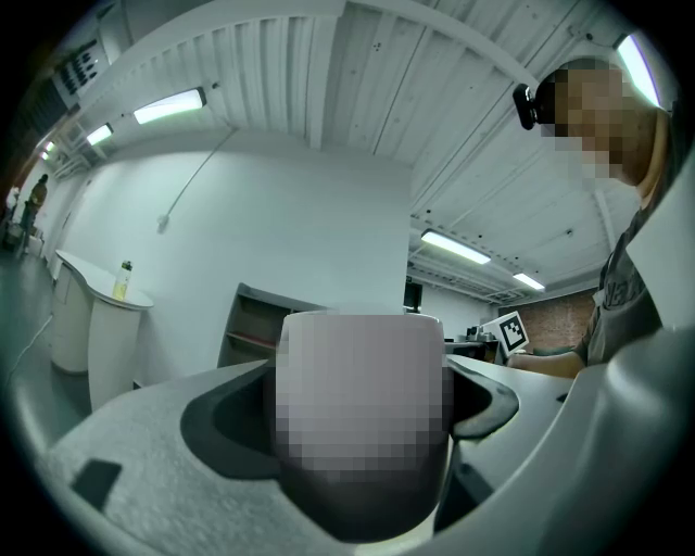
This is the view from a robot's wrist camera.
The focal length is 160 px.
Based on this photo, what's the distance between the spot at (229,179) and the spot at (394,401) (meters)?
~1.66 m

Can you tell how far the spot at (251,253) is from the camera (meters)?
~0.95 m

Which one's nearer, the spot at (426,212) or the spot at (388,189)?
the spot at (388,189)

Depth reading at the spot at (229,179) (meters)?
~1.05 m

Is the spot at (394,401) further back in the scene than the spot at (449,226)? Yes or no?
no

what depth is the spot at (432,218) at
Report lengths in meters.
~2.13 m

